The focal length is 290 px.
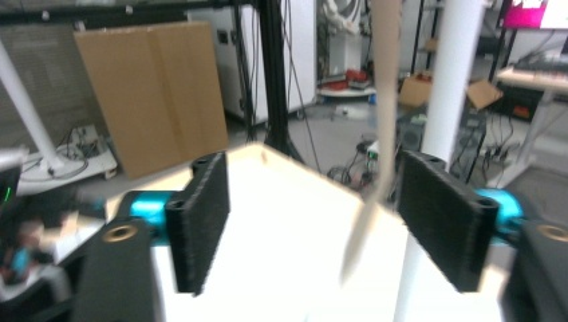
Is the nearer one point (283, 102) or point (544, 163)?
point (283, 102)

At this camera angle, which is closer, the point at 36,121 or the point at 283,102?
the point at 283,102

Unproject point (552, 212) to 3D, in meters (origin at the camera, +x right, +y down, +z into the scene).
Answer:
(1.333, 0.259, 1.434)

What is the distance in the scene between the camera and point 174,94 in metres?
1.877

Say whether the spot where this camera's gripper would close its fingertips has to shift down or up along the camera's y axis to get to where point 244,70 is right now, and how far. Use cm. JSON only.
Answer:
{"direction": "up", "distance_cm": 43.9}

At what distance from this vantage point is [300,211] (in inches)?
21.60

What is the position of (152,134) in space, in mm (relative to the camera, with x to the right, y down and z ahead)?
(-856, -166, 1887)

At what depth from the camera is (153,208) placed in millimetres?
75

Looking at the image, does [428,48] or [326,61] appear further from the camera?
[326,61]

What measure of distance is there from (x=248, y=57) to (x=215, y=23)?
2.899 feet

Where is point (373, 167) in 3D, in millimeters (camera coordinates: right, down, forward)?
(559, 41, 1824)

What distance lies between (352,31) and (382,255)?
107.12 inches

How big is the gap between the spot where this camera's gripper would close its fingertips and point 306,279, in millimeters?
344

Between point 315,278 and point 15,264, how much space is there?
0.353 meters

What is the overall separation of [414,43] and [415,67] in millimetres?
261

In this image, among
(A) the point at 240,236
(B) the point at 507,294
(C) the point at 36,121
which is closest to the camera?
(B) the point at 507,294

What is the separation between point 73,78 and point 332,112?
2146 mm

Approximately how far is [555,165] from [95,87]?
2.749m

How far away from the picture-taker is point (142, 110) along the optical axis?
5.912ft

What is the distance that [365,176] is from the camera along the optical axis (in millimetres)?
1837

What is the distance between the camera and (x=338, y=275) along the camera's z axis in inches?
16.42

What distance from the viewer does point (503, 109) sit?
97.00 inches

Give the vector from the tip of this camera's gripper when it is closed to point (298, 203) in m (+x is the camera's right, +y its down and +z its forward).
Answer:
(0.019, 0.077, 0.458)

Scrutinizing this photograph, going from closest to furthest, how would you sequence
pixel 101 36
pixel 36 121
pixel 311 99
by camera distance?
1. pixel 101 36
2. pixel 36 121
3. pixel 311 99

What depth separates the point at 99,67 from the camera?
1.596 metres

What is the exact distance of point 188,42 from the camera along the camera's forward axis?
1.810 meters

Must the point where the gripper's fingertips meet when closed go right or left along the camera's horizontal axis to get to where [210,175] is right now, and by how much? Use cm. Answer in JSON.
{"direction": "left", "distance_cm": 3.0}
